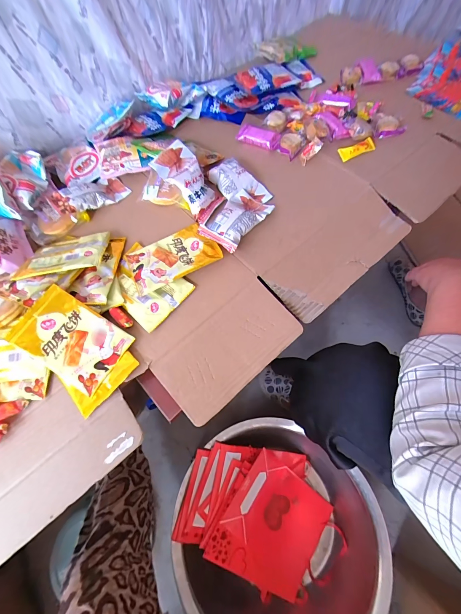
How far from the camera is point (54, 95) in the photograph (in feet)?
1.64

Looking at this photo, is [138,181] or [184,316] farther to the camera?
[138,181]

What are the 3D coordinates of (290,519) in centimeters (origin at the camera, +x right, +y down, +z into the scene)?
(15.0, 52.9, 63.4)

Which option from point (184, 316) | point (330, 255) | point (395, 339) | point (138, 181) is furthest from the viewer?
point (395, 339)

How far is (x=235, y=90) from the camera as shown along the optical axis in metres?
0.57

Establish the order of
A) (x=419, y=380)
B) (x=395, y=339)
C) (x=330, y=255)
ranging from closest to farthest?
(x=419, y=380)
(x=330, y=255)
(x=395, y=339)

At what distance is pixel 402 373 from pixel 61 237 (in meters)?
0.61

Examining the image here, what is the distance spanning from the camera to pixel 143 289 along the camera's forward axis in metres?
0.41

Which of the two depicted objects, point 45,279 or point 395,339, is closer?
point 45,279

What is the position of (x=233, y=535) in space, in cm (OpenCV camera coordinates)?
(0.7, 52.1, 58.0)

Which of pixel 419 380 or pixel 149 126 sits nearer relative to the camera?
pixel 419 380

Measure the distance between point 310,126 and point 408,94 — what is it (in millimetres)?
271

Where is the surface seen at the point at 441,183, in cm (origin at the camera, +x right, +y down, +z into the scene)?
(39.6, -23.2, 47.8)

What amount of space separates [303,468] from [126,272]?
0.68 metres

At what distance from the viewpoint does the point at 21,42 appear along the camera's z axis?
16.93 inches

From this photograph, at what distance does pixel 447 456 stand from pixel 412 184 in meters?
0.47

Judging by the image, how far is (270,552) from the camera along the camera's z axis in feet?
1.96

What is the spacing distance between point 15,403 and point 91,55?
2.101 feet

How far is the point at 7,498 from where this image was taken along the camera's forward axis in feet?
1.10

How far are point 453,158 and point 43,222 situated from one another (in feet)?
2.62

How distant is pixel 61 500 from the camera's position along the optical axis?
0.33m

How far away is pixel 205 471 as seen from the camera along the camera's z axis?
2.006ft

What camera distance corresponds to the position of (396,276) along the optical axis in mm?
859
